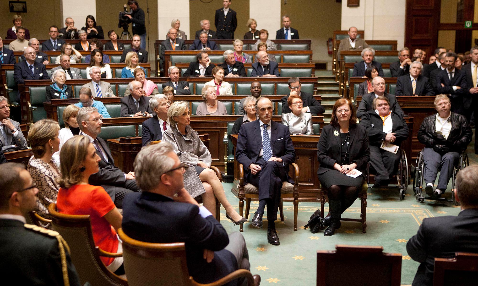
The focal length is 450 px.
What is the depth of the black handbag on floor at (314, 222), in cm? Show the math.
Edge pixels: (318, 209), (306, 228)
True span ≈ 21.2 cm
Apparent span = √((318 − 306)² + (228 − 209)²) = 22 px
Distance = focal length × true span ÷ apparent span = 450 × 21.2 ÷ 22 = 433.6 cm
